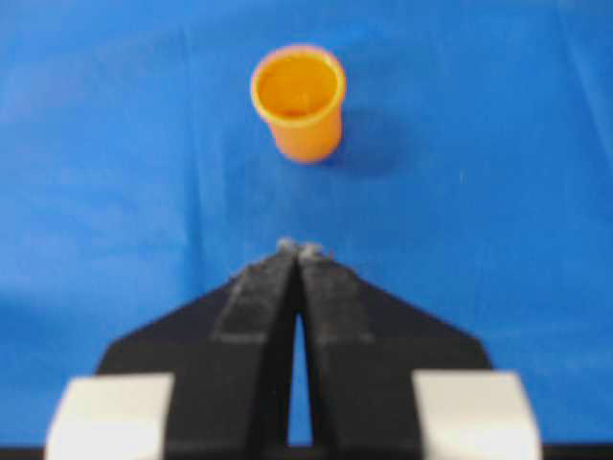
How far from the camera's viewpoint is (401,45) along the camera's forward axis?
1.566ft

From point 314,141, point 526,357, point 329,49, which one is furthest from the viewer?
point 329,49

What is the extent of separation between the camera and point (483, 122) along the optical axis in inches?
17.38

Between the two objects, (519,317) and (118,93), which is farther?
(118,93)

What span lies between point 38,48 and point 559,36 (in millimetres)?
418

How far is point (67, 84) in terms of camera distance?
0.51m

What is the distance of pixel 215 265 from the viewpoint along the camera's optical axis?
0.42 meters

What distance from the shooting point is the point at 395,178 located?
0.43 m

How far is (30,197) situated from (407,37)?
311mm

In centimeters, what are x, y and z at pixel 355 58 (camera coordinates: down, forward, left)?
(-13.8, 47.8, -4.1)

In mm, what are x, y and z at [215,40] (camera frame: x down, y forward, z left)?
(-160, 503, 71)

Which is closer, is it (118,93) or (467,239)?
(467,239)

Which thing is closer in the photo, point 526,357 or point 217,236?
point 526,357

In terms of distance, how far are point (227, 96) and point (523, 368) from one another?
28.8 cm

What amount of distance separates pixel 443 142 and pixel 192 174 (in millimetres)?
182

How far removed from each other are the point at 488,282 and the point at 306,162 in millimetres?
151

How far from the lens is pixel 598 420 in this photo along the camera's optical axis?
357 millimetres

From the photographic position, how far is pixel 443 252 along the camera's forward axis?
406 mm

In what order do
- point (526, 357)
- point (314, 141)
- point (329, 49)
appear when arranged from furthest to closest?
point (329, 49) > point (314, 141) > point (526, 357)

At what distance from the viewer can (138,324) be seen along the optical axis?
0.41 m

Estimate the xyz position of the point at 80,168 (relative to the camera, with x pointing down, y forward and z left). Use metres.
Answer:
(-0.053, 0.470, 0.167)

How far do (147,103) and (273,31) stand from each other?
0.381ft

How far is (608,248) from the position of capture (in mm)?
394
